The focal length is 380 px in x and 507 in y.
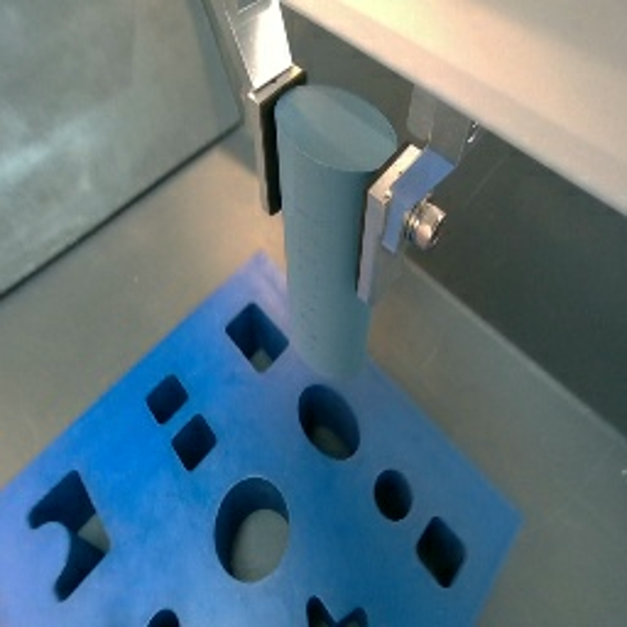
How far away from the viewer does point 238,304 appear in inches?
11.39

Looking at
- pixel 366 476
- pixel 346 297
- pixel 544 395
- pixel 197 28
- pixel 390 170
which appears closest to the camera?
pixel 390 170

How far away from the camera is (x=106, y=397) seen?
0.842ft

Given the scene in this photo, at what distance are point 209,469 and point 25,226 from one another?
0.292m

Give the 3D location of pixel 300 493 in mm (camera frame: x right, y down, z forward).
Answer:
(-4, 79, 224)

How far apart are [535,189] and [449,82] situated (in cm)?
23.3

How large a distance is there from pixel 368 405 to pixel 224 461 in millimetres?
95

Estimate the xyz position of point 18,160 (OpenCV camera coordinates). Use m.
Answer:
(-0.283, -0.113, 0.372)

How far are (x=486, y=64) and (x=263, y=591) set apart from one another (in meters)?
0.203

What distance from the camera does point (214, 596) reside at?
0.657ft

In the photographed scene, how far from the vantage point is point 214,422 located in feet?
0.806

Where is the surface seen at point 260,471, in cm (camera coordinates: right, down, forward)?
(-2.8, 7.2, 23.0)

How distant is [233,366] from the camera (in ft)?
0.868

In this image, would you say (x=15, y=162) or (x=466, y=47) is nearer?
(x=466, y=47)

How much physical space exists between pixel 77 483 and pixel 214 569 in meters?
0.106

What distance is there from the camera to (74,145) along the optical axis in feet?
1.294

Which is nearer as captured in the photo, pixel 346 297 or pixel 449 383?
pixel 346 297

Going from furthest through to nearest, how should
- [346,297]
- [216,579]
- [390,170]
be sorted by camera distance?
1. [216,579]
2. [346,297]
3. [390,170]

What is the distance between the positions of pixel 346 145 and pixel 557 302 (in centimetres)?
23.9

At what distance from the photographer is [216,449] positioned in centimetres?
23.8

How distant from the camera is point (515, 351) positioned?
31.9 centimetres

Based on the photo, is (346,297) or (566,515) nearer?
(346,297)

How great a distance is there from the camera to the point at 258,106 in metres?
0.129
